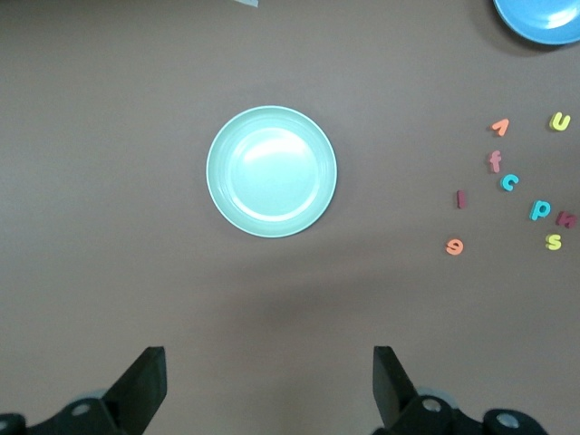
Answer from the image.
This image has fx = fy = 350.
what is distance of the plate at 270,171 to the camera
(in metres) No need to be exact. approximately 0.55 metres
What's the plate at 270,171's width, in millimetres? approximately 197 millimetres
